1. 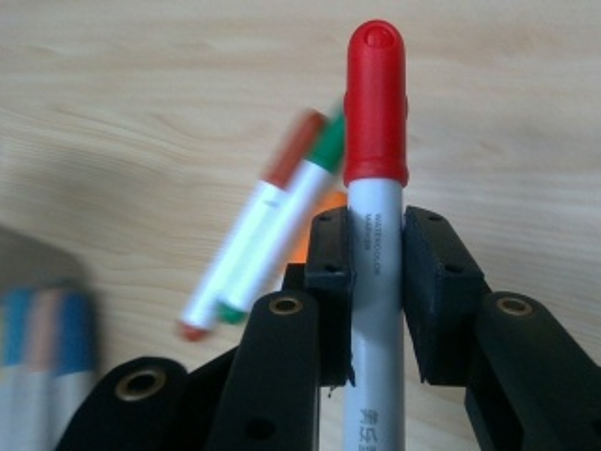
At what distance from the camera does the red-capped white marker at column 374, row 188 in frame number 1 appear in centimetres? 10.1
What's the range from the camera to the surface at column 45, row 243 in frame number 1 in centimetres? 29.8
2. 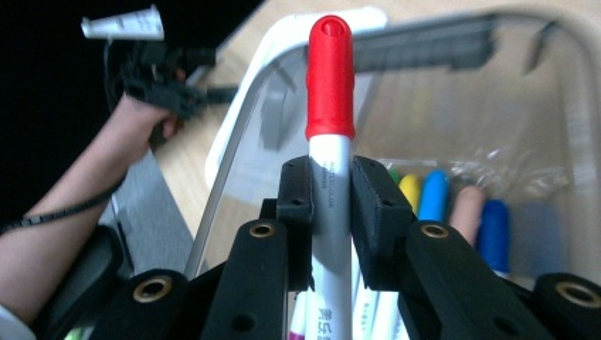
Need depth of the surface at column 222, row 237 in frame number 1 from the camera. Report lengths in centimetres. 23.4
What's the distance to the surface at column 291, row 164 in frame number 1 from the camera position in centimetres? 21.2
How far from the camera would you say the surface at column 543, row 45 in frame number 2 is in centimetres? 12.6
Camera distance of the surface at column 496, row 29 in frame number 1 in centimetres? 20.3
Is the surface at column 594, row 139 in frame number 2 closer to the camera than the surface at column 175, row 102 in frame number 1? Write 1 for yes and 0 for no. 1
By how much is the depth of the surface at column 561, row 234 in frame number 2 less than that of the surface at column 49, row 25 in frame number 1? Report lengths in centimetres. 20.3
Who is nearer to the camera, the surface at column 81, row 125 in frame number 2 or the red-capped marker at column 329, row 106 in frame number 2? red-capped marker at column 329, row 106 in frame number 2
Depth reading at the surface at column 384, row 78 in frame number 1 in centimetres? 10.7
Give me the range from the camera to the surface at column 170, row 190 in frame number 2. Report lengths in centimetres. 39.5
